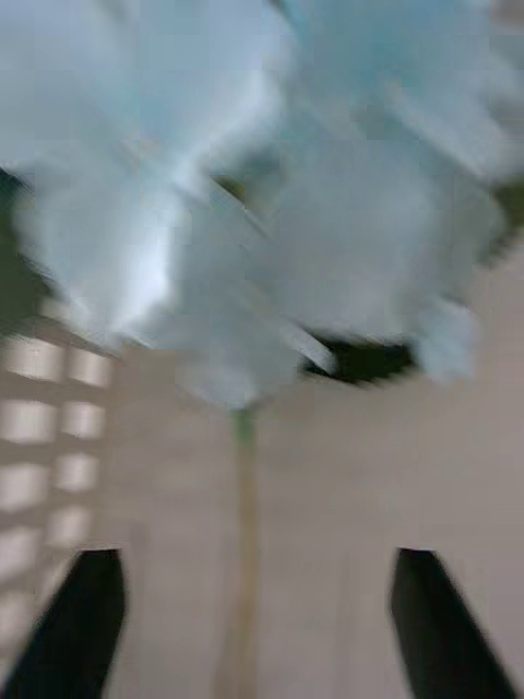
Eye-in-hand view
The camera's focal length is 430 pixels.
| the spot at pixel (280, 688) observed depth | 8.1 in |
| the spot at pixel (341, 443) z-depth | 8.6 in |
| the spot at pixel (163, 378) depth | 9.1 in |
